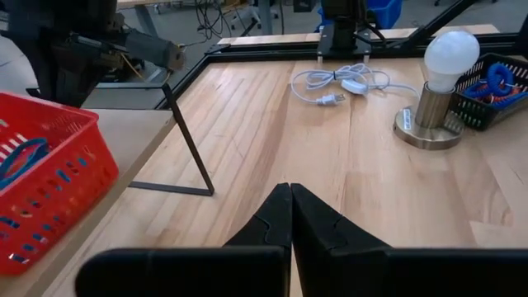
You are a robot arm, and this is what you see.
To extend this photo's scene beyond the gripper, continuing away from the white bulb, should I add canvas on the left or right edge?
left
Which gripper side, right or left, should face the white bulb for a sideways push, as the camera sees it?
right
